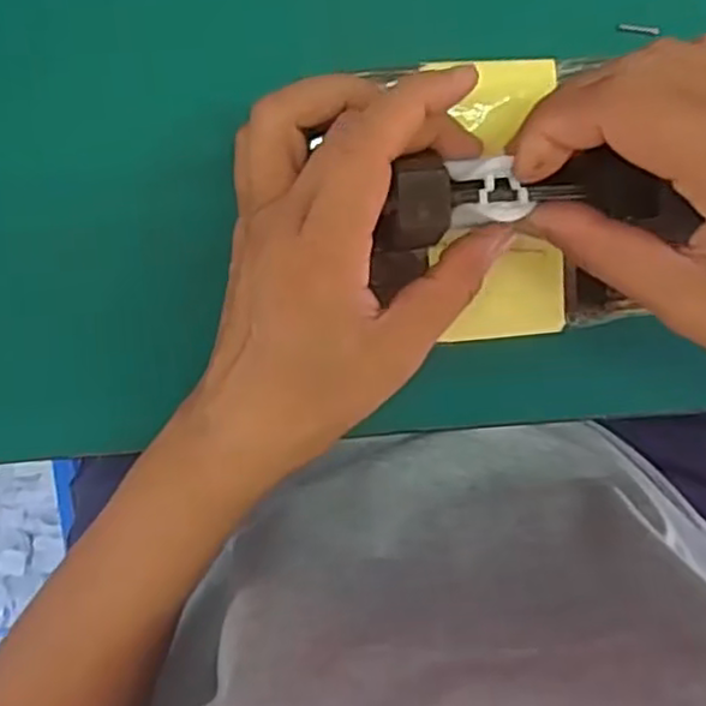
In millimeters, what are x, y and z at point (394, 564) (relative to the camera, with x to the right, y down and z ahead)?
(16, 84, 348)

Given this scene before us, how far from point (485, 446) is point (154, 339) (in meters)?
0.171

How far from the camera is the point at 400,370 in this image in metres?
0.288

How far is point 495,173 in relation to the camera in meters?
0.271

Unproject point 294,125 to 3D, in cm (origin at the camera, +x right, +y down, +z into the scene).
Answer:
(-2.0, -7.8, 26.7)

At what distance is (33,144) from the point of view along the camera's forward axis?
0.320 meters

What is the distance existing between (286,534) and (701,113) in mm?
240

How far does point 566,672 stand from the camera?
262mm

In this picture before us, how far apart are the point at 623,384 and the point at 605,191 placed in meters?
0.131

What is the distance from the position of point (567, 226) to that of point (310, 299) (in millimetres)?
87

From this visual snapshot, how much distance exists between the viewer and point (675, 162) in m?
0.222

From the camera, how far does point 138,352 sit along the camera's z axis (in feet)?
1.160

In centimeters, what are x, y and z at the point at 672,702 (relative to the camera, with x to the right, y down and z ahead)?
(8.5, 9.2, 24.2)

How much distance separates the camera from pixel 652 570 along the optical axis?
0.314 metres

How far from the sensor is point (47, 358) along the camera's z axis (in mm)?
351

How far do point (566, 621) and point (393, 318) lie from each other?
0.115 meters

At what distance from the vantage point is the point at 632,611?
0.291 m

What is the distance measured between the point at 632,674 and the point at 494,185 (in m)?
0.152
